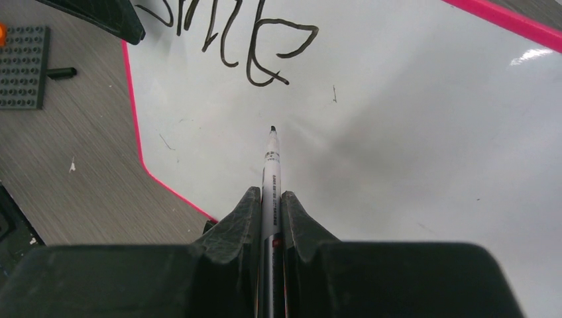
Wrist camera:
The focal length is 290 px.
Q1. Tell me the distance between the camera and the spot at pixel (439, 226). Report lengths in inches.
A1. Its depth is about 7.7 inches.

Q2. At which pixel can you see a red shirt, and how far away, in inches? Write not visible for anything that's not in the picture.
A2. not visible

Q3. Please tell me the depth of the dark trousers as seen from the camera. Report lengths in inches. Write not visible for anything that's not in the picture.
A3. not visible

